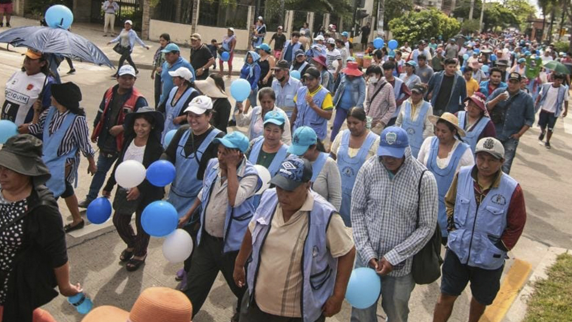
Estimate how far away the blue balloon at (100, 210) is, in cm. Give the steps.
Opposite edges: (99, 197), (99, 224)
Real size ≈ 24.4 cm
Size in the image = 224 - 197 = 27 px
Focal length ≈ 570 px
Distance from the camera = focal length × real size / size in the image = 570 × 24.4 / 27 = 515.1 cm
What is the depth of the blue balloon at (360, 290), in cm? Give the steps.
Opposite edges: (363, 267), (363, 309)
Real size ≈ 26.9 cm
Size in the image = 309 - 267 = 42 px
Distance from the camera = focal length × real size / size in the image = 570 × 26.9 / 42 = 365.1 cm
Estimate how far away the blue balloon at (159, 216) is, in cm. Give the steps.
Opposite edges: (140, 218), (178, 218)
Real size ≈ 29.1 cm
Size in the image = 178 - 140 = 38 px
Distance from the camera = focal length × real size / size in the image = 570 × 29.1 / 38 = 436.5 cm
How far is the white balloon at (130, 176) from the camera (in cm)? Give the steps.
Opposite edges: (114, 174), (145, 174)
Real size ≈ 26.3 cm
Size in the image = 145 - 114 = 31 px
Distance from the camera = focal length × real size / size in the image = 570 × 26.3 / 31 = 483.6 cm
